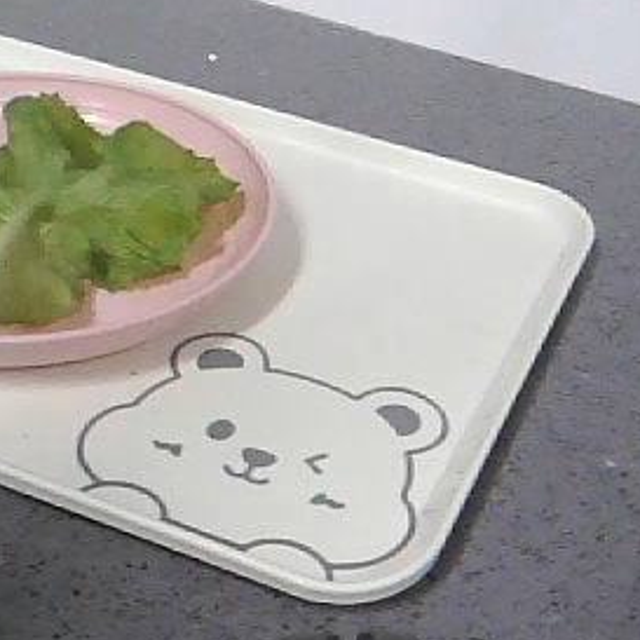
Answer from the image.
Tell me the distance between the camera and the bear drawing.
38.8 cm.

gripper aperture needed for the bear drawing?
10.4 cm.

